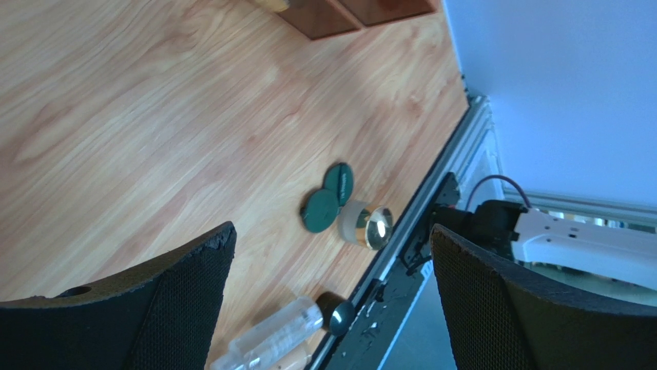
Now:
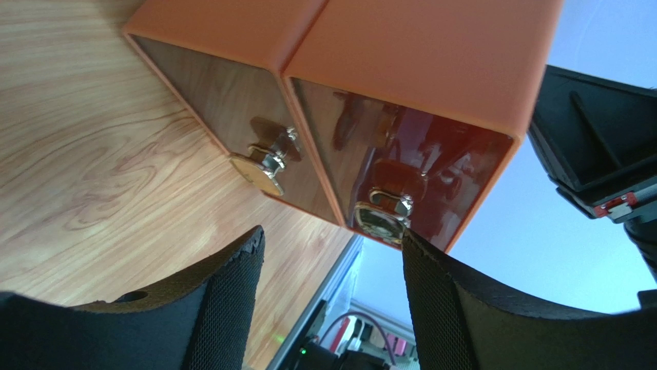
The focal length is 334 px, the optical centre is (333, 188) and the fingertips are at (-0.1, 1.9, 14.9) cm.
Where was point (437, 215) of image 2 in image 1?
out of view
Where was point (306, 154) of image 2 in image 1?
out of view
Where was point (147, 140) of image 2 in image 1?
out of view
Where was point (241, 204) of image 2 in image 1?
[294, 51]
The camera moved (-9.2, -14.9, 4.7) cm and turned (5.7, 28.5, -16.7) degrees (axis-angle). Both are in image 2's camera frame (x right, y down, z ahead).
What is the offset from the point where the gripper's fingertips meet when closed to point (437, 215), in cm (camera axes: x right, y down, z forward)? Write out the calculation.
In image 1: out of view, so can't triangulate
Depth by eye ≈ 14.4 cm
Right of the camera = (x - centre x) × depth / focal length = (437 - 333) × 14.4 / 334 = 4.5 cm
Down from the camera = (y - centre y) × depth / focal length = (215 - 188) × 14.4 / 334 = 1.2 cm
From the fingertips = (right, down, depth) - fingertips = (4.5, 1.2, 14.4) - (-0.1, 1.9, 14.9) = (4.6, -0.7, -0.5) cm
Between the fingers? maybe
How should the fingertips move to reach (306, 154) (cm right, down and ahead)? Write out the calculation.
In image 1: out of view, so can't triangulate
Depth by eye ≈ 15.3 cm
Right of the camera = (x - centre x) × depth / focal length = (306 - 333) × 15.3 / 334 = -1.2 cm
Down from the camera = (y - centre y) × depth / focal length = (154 - 188) × 15.3 / 334 = -1.6 cm
From the fingertips = (right, down, depth) - fingertips = (-1.2, -1.6, 15.3) - (-0.1, 1.9, 14.9) = (-1.1, -3.5, 0.4) cm
Between the fingers? no
